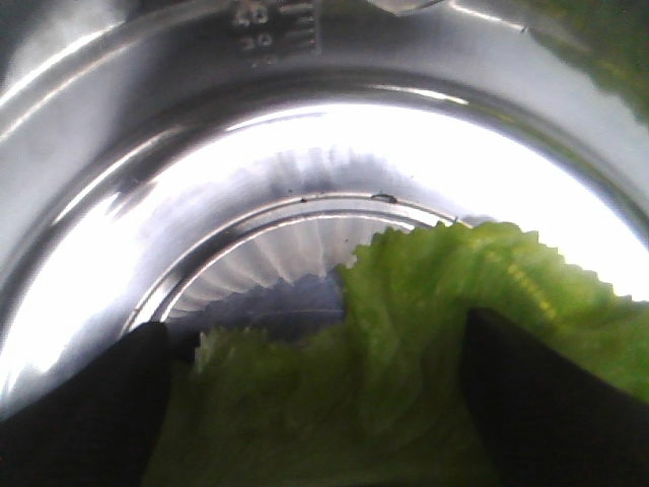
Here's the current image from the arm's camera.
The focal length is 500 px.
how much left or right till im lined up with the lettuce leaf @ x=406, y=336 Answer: Just about 0.8 inches to the right.
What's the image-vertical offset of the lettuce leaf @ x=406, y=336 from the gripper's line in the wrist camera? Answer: Move 0.3 inches up.
